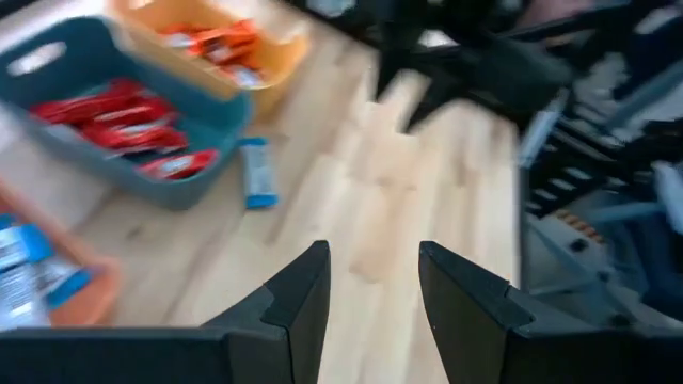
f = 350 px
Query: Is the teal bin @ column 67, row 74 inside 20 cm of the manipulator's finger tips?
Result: No
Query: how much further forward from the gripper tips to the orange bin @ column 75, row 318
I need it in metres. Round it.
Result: 0.13 m
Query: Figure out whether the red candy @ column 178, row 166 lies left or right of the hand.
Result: Left
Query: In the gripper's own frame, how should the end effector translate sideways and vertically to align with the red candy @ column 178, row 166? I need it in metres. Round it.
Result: 0.18 m to the left / 0.04 m down
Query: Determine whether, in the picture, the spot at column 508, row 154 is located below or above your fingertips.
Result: Above
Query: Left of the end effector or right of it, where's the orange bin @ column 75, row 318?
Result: Left
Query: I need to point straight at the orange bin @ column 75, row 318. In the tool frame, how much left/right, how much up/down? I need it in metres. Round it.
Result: 0.23 m to the left / 0.14 m down
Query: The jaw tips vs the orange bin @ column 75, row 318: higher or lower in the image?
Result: Higher
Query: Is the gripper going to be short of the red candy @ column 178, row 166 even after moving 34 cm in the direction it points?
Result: No
